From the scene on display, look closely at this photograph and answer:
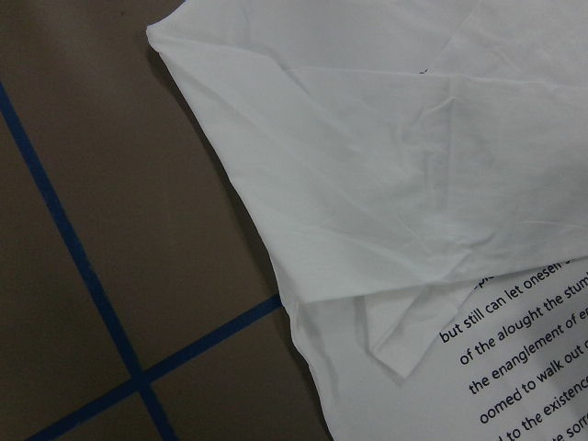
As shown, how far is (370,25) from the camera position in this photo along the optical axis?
39.7 cm

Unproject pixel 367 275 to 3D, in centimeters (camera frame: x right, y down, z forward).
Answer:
(5.7, 4.1, 33.5)

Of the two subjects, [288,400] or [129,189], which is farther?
[129,189]

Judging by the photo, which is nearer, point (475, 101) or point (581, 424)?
point (581, 424)

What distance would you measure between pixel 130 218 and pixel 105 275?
4.8 centimetres

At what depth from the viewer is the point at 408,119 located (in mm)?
380

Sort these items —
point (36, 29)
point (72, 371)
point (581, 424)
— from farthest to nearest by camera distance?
point (36, 29) > point (581, 424) > point (72, 371)

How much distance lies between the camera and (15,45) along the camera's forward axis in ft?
1.18

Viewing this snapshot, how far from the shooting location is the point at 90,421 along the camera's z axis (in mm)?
304

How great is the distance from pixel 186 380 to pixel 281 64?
27.3 centimetres

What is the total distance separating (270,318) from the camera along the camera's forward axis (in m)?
0.33

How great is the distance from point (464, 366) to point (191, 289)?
0.22 meters

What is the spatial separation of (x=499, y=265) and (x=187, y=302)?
25.4 cm

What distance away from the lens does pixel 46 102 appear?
1.158 feet

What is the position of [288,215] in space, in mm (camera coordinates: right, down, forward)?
(-5, -6, 347)

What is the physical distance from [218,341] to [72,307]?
0.11m

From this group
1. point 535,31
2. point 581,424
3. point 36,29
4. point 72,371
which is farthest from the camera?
point 535,31

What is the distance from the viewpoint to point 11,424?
29.9 cm

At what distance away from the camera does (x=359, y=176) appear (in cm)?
35.9

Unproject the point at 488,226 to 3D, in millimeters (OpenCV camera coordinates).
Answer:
(163, 3, 360)

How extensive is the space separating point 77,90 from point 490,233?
36.6cm

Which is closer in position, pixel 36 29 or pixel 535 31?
pixel 36 29

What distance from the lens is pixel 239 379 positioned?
32.0 cm
